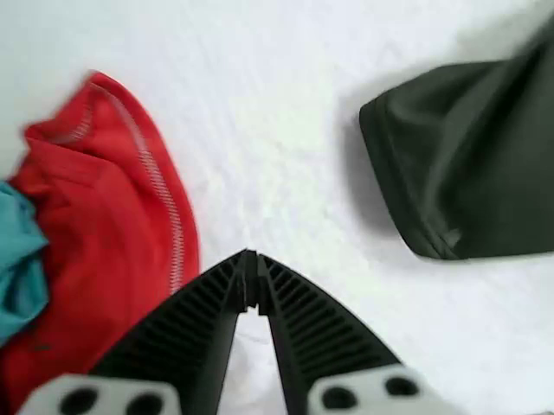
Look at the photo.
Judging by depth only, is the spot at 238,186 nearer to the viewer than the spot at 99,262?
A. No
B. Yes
A. No
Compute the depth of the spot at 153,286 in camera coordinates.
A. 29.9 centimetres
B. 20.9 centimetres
B. 20.9 centimetres
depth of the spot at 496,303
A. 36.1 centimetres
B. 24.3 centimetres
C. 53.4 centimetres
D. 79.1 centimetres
B. 24.3 centimetres
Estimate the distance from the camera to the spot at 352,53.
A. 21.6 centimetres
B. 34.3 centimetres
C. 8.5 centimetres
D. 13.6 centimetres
A. 21.6 centimetres
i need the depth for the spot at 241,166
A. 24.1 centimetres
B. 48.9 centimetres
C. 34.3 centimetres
A. 24.1 centimetres
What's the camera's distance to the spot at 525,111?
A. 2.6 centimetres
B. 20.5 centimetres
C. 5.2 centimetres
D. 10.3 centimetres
B. 20.5 centimetres
